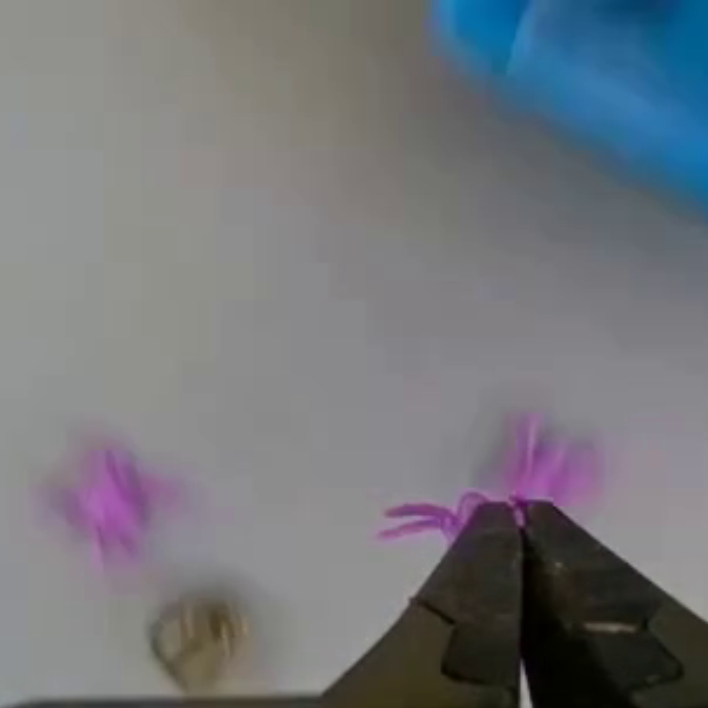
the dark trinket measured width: 2.1 cm
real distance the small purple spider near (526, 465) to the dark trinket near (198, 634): 8.7 cm
